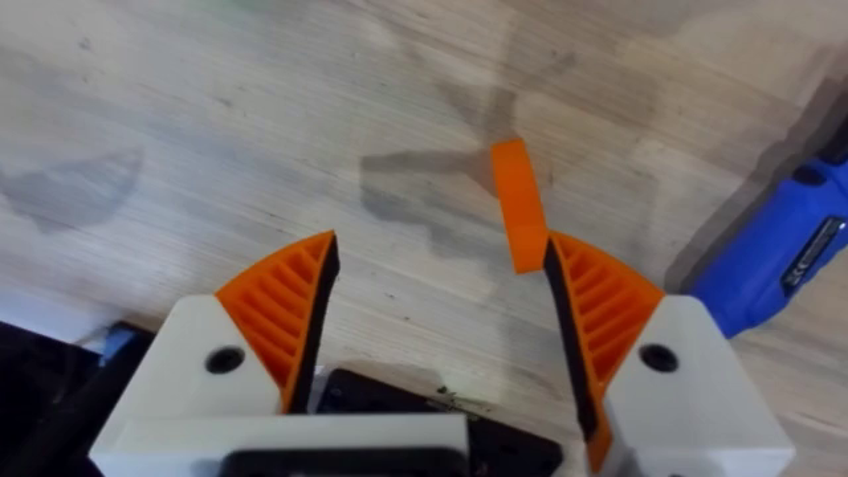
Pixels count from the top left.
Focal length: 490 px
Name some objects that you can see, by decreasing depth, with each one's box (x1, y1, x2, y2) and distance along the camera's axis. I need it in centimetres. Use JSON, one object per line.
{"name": "blue power tool", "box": [689, 123, 848, 338], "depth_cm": 27.0}
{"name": "orange rectangular block", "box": [490, 139, 549, 273], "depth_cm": 24.8}

